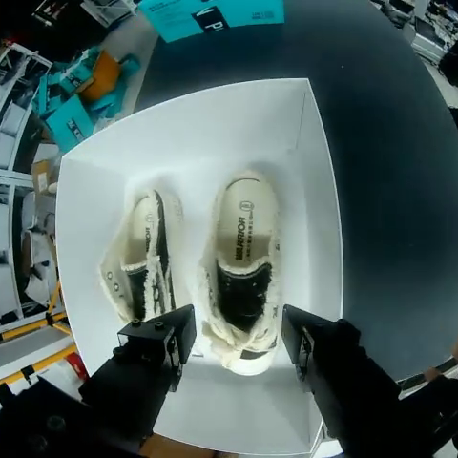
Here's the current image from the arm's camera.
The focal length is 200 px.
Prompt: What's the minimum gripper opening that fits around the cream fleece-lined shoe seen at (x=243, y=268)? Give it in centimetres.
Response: roughly 7.8 cm

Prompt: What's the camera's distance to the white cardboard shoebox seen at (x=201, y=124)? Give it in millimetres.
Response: Looks like 185 mm.

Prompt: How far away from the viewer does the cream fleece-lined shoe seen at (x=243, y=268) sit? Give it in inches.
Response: It's roughly 7.4 in from the lens.

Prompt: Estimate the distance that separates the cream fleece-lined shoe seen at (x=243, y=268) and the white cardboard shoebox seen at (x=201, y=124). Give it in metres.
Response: Close to 0.153 m.

